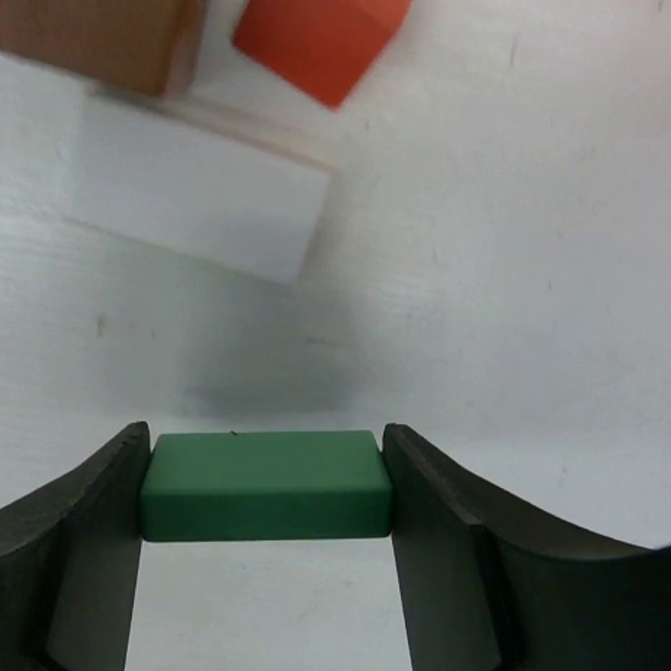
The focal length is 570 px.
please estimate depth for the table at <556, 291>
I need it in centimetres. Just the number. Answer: 15.8
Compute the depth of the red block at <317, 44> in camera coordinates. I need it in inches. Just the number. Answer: 4.9
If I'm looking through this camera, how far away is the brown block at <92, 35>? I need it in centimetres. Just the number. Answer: 9.0
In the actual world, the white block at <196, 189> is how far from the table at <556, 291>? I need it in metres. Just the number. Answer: 0.102
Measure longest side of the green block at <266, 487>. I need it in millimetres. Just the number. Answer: 54
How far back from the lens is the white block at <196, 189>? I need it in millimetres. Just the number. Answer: 142
